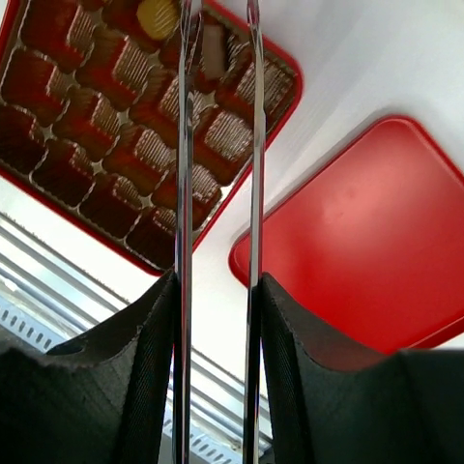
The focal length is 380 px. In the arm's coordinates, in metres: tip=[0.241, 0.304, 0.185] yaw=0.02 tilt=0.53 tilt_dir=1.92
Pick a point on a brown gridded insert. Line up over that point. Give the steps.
Brown gridded insert: pixel (80, 121)
Going straight down, the gripper lands at: (260, 177)
Error right in the image ≈ -0.127 m
Error up in the image ≈ 0.045 m
Image right, in the arm's axes = (cos(yaw), sin(yaw)) = (cos(0.02), sin(0.02)) = (1.000, 0.020)
Image up, in the arm's axes = (-sin(yaw), cos(yaw)) = (-0.020, 1.000)
Move = error right × image right + error up × image up = -0.127 × (1.000, 0.020) + 0.045 × (-0.020, 1.000) = (-0.128, 0.042) m
Target = tip + move = (0.241, 0.304) + (-0.128, 0.042) = (0.113, 0.346) m
Length of the move = √((-0.128)² + 0.042²) = 0.135 m
Already lined up (within 0.02 m)? 0.135 ≥ 0.02, so no
